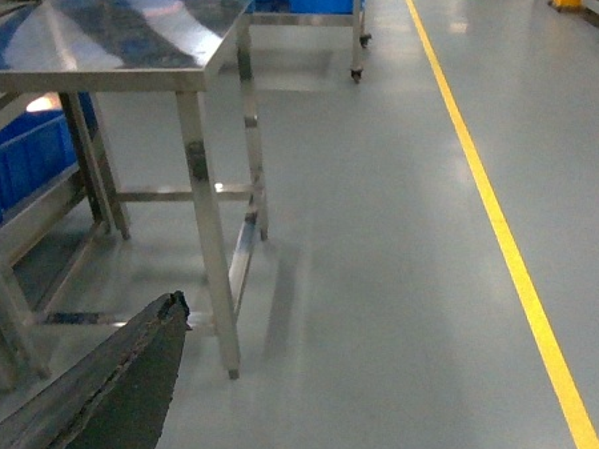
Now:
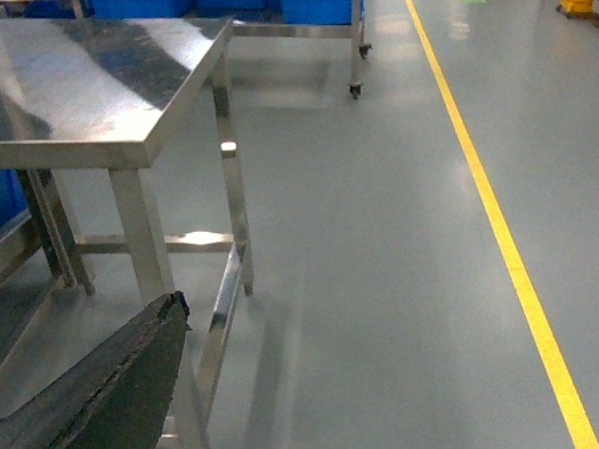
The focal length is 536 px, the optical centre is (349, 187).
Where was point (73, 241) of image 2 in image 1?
[114, 190]
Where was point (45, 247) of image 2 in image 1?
[90, 196]
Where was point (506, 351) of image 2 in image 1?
[486, 282]
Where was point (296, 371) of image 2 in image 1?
[306, 296]
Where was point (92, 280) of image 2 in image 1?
[128, 226]
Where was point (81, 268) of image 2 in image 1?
[120, 215]
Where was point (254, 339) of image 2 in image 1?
[270, 273]
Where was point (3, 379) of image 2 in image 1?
[59, 301]
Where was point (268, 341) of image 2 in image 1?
[281, 275]
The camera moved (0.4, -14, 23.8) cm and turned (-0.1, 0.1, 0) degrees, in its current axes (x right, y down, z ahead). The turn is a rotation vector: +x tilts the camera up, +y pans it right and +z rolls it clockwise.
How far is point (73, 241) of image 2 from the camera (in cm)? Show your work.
In image 1: (114, 190)
Lens distortion: small
With the camera's turn undone = (114, 190) rotated by (0.1, -0.1, 0) degrees = (113, 189)
Parallax in y = 189 − 241 = -52 px
Pixels from centre = 189 − 187 = 2 px
Depth = (focal length × move down − pixels from centre × move ahead) / parallax = (536 × (-14) − 2 × 23.8) / (-52) = (-7504 − 47.6) / (-52) = -7551.6 / (-52) = 145.2 cm
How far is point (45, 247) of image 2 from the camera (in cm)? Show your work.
In image 1: (90, 196)
Lens distortion: small
With the camera's turn undone = (90, 196) rotated by (0.1, -0.1, 0) degrees = (89, 195)
Parallax in y = 195 − 247 = -52 px
Pixels from centre = 195 − 187 = 8 px
Depth = (focal length × move down − pixels from centre × move ahead) / parallax = (536 × (-14) − 8 × 23.8) / (-52) = (-7504 − 190.4) / (-52) = -7694.4 / (-52) = 148.0 cm
